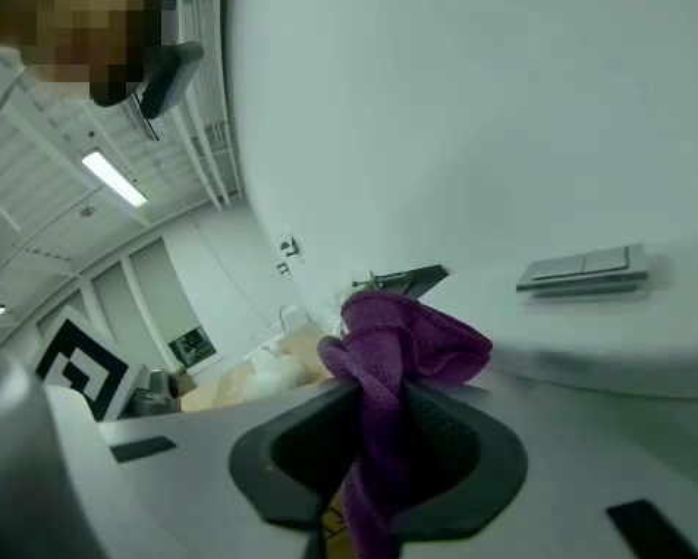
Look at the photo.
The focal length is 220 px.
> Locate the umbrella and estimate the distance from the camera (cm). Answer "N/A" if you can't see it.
N/A
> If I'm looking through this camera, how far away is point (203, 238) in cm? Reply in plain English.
The estimated depth of point (203, 238) from the camera is 323.8 cm.
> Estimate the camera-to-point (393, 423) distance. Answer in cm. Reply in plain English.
The distance from the camera to point (393, 423) is 9.0 cm.
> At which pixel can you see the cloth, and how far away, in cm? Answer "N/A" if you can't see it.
(390, 364), 10.0 cm
